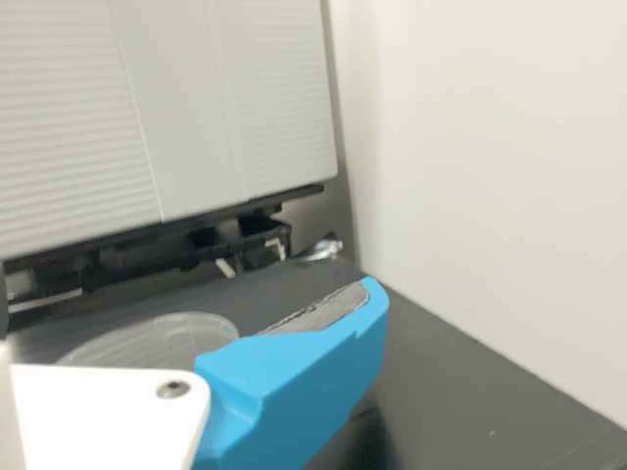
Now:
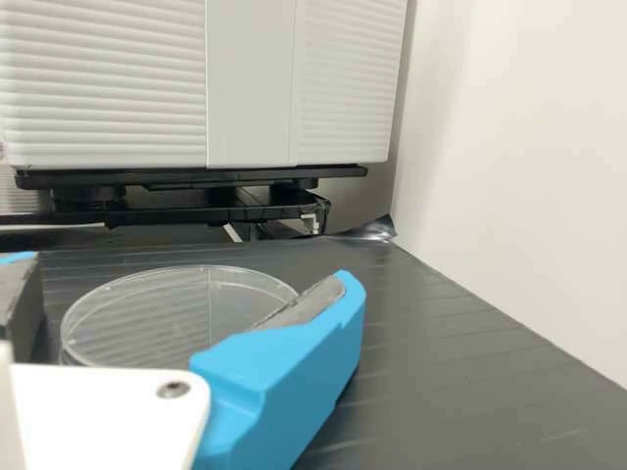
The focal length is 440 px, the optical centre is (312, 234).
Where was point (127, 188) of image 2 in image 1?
[101, 251]
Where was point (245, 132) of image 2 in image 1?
[192, 180]
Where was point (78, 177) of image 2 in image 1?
[47, 254]
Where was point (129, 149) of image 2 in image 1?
[86, 219]
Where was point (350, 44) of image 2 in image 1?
[272, 80]
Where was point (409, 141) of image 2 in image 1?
[353, 152]
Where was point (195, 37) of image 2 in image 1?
[124, 108]
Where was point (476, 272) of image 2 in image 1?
[434, 262]
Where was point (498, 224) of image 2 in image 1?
[440, 214]
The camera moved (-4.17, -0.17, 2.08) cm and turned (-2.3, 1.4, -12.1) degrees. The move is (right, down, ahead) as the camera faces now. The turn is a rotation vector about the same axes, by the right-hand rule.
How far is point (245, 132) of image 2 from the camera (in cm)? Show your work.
Same point in image 1: (192, 180)
Lens distortion: small
Corrected for the turn = (192, 180) rotated by (2.3, -1.4, 12.1) degrees = (196, 136)
Shift in x = 196 - 245 = -49 px
Pixels from centre = 196 - 312 = -116 px
Depth = (focal length × move right - pixels from centre × move ahead) / shift = (440 × (-4.17) - (-116) × 2.08) / (-49) = (-1834.8 - (-241.28)) / (-49) = -1593.52 / (-49) = 32.5 cm
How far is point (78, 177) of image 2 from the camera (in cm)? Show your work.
Same point in image 1: (47, 254)
Lens distortion: small
Corrected for the turn = (47, 254) rotated by (2.3, -1.4, 12.1) degrees = (35, 179)
Shift in x = 35 - 78 = -43 px
Pixels from centre = 35 - 312 = -277 px
Depth = (focal length × move right - pixels from centre × move ahead) / shift = (440 × (-4.17) - (-277) × 2.08) / (-43) = (-1834.8 - (-576.16)) / (-43) = -1258.64 / (-43) = 29.3 cm
